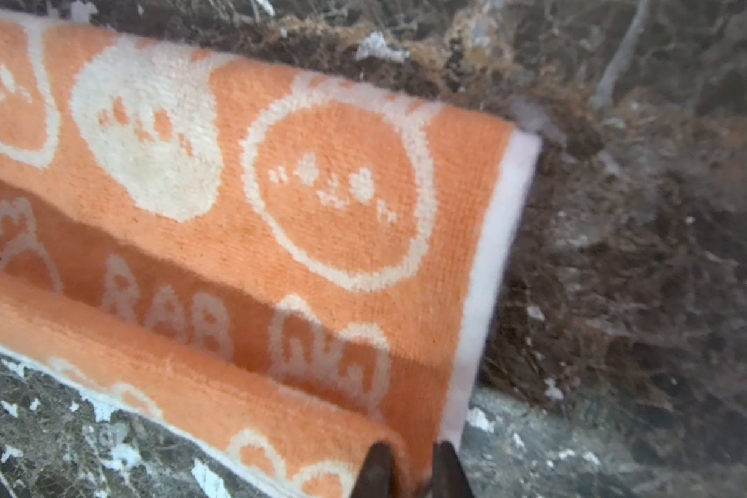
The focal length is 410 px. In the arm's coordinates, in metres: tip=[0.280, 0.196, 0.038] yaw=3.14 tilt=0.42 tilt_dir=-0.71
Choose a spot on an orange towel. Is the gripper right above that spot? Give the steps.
Orange towel: at (219, 232)
Going straight down, the gripper lands at: (405, 466)
Offset right in the image ≈ -0.056 m
Offset up in the image ≈ 0.046 m
Image right, in the arm's axes = (cos(yaw), sin(yaw)) = (cos(3.14), sin(3.14)) = (-1.000, 0.002)
Image up, in the arm's axes = (-sin(yaw), cos(yaw)) = (-0.002, -1.000)
Move = offset right × image right + offset up × image up = -0.056 × (-1.000, 0.002) + 0.046 × (-0.002, -1.000) = (0.056, -0.046) m
Target = tip + move = (0.280, 0.196) + (0.056, -0.046) = (0.336, 0.150) m
Length of the move = √(0.056² + (-0.046)²) = 0.072 m
Lined up (within 0.02 m)? 0.072 ≥ 0.02, so no
